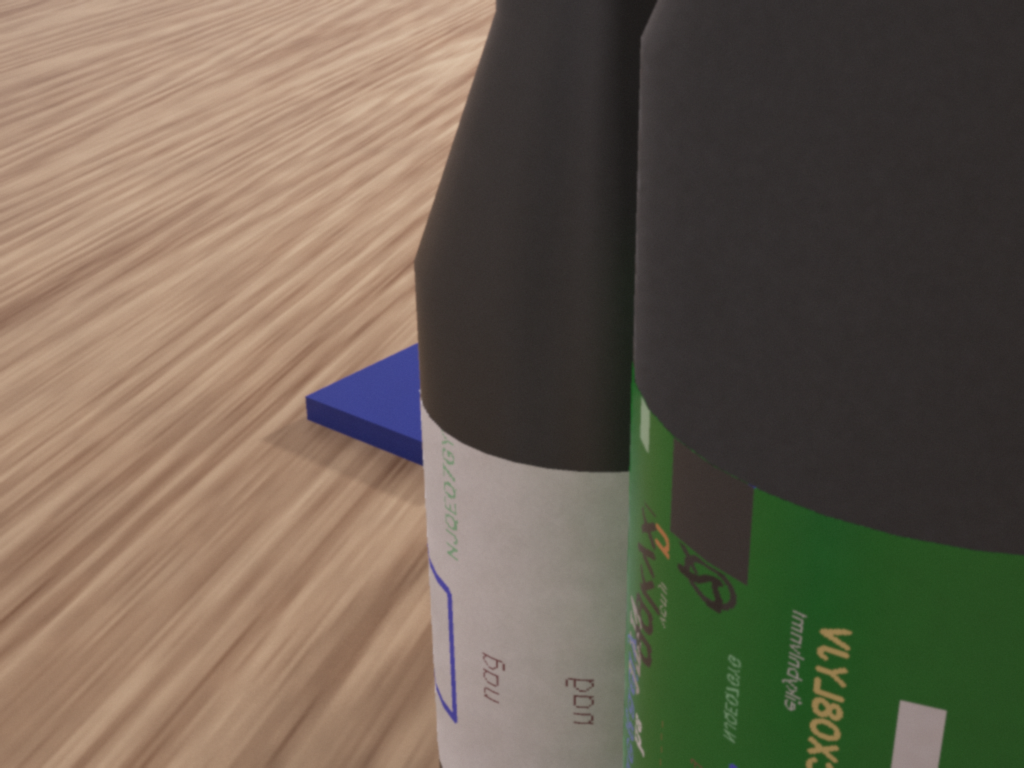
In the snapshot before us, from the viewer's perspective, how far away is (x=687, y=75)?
0.122 m

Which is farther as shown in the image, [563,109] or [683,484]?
[563,109]

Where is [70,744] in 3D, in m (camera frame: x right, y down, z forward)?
(-0.105, 0.085, 0.321)

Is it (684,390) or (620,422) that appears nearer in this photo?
(684,390)

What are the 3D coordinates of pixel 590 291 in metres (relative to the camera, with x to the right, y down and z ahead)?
(0.011, -0.013, 0.191)

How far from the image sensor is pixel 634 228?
190mm

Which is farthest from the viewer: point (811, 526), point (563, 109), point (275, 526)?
point (275, 526)

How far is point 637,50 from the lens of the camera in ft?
0.616

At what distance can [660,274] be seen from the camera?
134 mm

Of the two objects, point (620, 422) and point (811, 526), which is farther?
point (620, 422)

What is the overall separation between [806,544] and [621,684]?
0.327 ft

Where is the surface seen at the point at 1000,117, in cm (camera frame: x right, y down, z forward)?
(3.7, -2.0, 10.2)

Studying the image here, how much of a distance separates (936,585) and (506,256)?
0.300ft

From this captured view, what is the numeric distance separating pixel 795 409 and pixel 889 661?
2.5cm

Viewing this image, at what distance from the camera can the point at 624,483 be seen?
0.664ft

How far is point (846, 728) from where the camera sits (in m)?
0.130

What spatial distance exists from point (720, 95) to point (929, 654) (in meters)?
0.054

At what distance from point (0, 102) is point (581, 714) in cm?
79.5

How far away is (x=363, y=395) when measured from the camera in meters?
0.467

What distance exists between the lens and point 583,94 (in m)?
0.188

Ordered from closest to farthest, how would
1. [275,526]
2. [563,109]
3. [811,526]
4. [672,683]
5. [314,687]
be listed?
[811,526] → [672,683] → [563,109] → [314,687] → [275,526]

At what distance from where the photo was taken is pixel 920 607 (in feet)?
0.398

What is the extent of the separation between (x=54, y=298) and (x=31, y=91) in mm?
401
